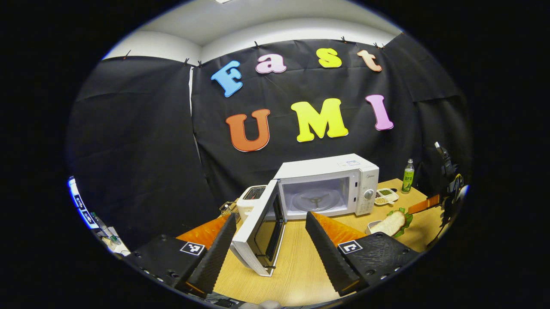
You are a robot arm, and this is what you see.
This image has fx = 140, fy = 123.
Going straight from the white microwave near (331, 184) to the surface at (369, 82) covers 89.5 centimeters.
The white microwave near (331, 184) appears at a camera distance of 63.5 centimeters.
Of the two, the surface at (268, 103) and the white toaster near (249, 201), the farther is the surface at (268, 103).
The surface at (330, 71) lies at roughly 74.0 centimeters from the camera.
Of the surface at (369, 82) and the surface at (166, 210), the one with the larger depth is the surface at (369, 82).
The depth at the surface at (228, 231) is 10.9 centimeters.
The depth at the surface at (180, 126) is 73.7 centimeters.
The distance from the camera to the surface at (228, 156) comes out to 87.5 centimeters.
